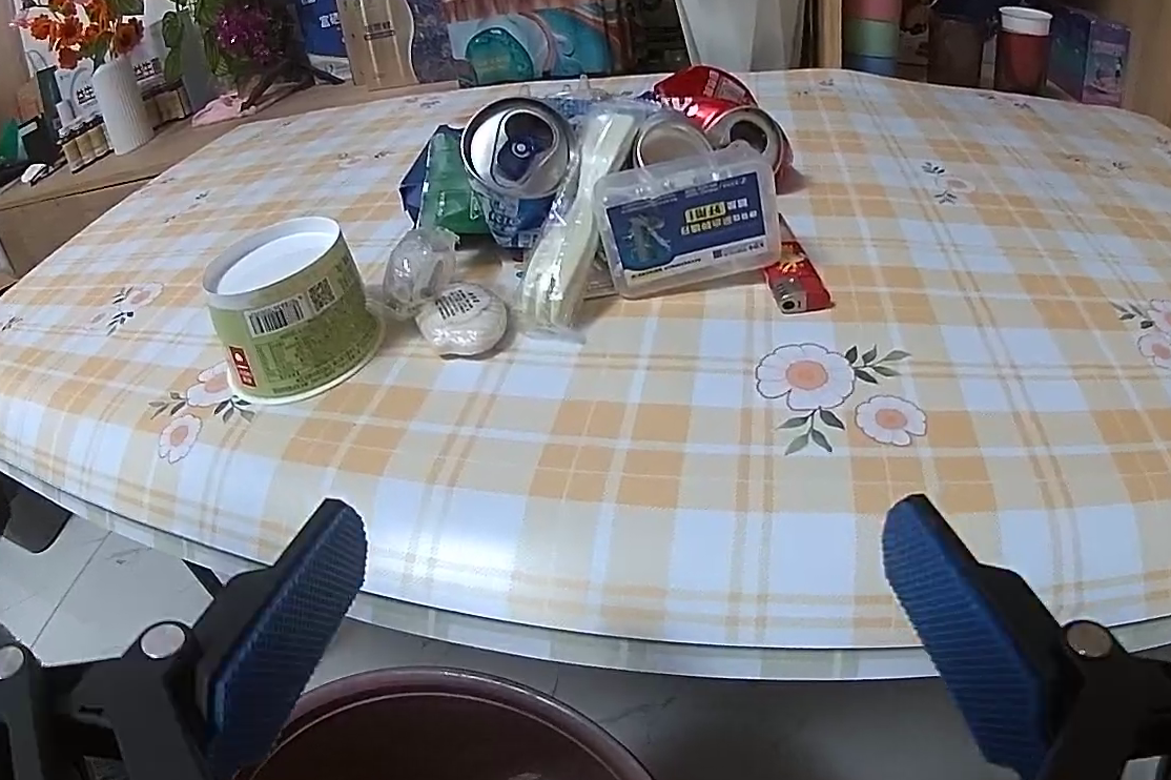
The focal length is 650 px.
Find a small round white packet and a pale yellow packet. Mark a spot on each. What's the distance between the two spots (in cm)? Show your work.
Small round white packet: at (466, 319), depth ≈ 27.0 cm
Pale yellow packet: at (569, 257), depth ≈ 28.0 cm
Difference across the image ≈ 5.1 cm
Depth difference = 28.0 − 27.0 = 1.0 cm
Distance = √(difference across the image² + depth difference²) = √(5.1² + 1.0²) = 5.2 cm
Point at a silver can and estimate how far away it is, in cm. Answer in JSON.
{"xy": [518, 148], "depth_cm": 28.9}
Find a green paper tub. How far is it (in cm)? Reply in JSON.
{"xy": [289, 310], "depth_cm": 24.0}
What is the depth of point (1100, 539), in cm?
16.1
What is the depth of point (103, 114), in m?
0.936
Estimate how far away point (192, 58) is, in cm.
102.9
